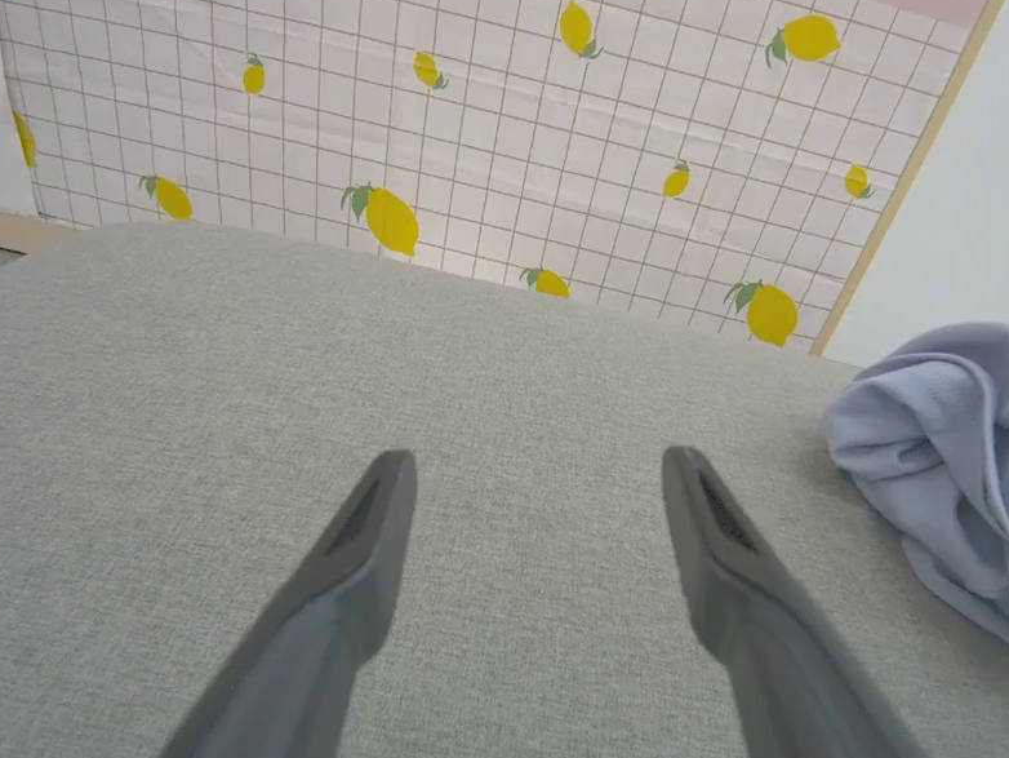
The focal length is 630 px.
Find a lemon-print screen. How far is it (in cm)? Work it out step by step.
Pixel: (463, 111)
Opposite edges: (39, 166), (919, 166)
Apparent size = 919 - 39 = 880 px
True size ~ 127.9 cm
Distance from the camera = focal length * true size / apparent size = 630 * 127.9 / 880 = 91.6 cm
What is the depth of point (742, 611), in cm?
7.5
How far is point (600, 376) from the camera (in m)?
0.354
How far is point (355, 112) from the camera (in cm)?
85.7
